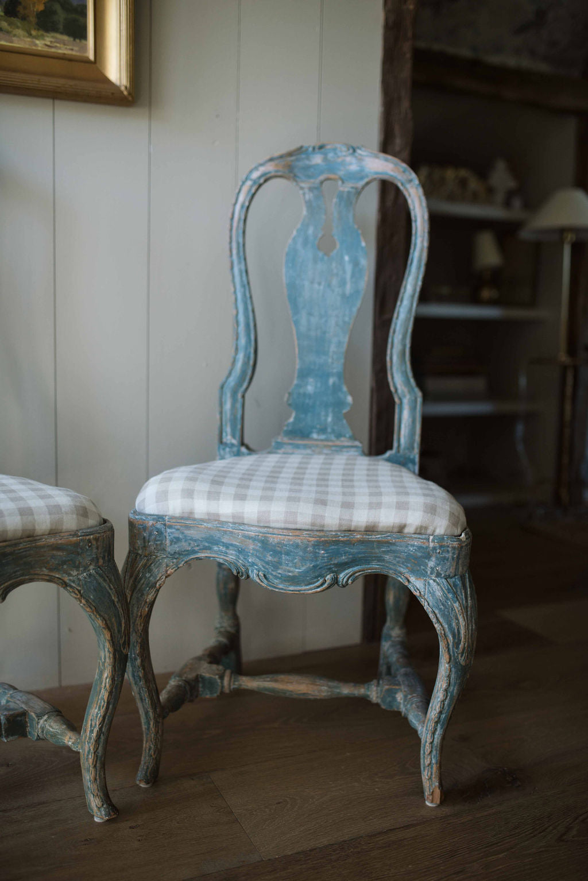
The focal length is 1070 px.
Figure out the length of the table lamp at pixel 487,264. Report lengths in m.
approx. 0.234 meters
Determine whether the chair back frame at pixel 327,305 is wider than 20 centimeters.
yes
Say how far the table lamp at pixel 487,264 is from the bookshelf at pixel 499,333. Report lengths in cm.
approx. 30.4 centimeters
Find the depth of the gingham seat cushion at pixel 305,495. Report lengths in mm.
approx. 1562 millimeters
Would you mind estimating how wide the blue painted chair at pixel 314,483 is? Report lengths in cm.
approx. 45.9 centimeters
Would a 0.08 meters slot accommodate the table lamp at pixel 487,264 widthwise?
no
